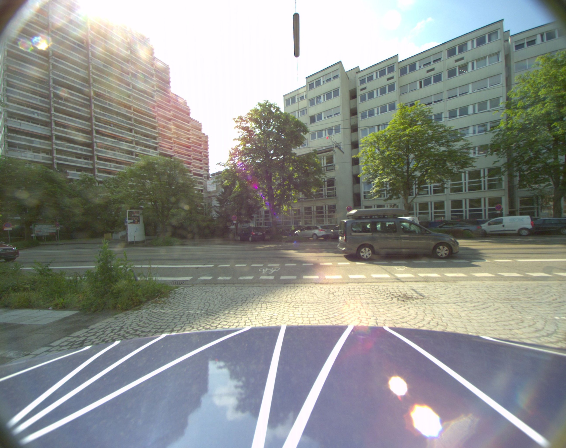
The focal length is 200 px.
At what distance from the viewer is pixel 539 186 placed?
68.9 ft

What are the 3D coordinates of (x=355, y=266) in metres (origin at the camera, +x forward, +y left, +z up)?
(7.48, -2.69, -1.49)

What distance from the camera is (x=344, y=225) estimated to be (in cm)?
891

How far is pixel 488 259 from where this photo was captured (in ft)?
24.6

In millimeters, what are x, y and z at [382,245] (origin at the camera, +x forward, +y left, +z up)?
(7381, -3667, -699)

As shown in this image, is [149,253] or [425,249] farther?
[149,253]

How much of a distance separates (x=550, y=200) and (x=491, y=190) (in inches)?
218

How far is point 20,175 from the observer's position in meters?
23.1

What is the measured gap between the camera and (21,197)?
22.5 m

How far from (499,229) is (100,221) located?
56.7 metres

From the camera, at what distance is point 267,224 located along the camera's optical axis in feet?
112

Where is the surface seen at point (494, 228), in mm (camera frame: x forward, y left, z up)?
(17466, -18529, -172)

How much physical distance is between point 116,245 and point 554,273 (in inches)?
1268

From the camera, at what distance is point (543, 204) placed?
82.2ft

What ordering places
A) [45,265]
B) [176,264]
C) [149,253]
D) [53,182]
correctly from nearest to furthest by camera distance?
[45,265] < [176,264] < [149,253] < [53,182]

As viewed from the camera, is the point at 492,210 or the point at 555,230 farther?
the point at 492,210

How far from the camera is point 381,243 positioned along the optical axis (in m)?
7.37

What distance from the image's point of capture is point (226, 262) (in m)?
9.72

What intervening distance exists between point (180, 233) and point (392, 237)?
87.3 ft

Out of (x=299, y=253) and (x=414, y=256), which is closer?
(x=414, y=256)

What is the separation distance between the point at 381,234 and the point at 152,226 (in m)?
30.4

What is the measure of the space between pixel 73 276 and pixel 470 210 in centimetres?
3753

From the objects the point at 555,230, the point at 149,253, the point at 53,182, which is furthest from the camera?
the point at 53,182
